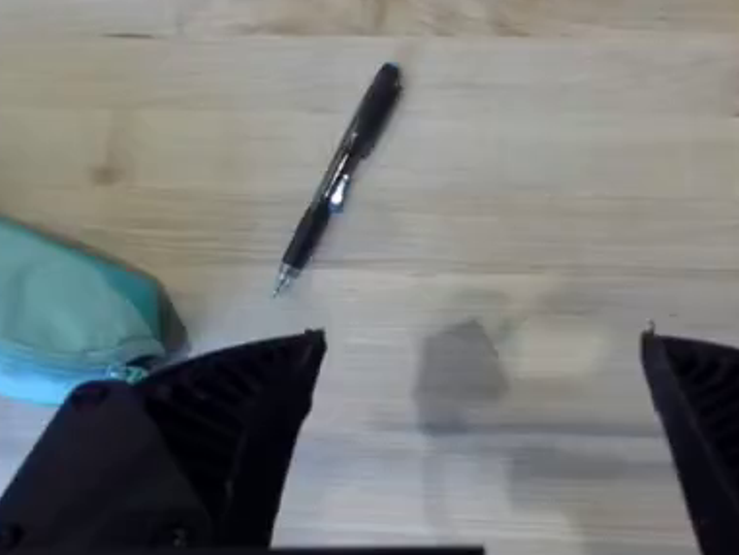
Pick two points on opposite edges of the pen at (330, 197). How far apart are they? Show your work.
Real size ≈ 14.2 cm
Edges: (285, 287), (397, 66)
Size in the image = √((397 − 285)² + (287 − 66)²) = 248 px
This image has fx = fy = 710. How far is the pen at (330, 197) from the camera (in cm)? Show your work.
Distance from the camera = focal length × real size / size in the image = 710 × 14.2 / 248 = 40.7 cm
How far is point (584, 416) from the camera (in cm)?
39.3
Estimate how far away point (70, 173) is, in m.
0.419
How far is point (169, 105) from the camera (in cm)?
41.8
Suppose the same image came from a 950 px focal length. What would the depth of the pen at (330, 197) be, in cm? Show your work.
Distance from the camera = focal length × real size / size in the image = 950 × 14.2 / 248 = 54.4 cm
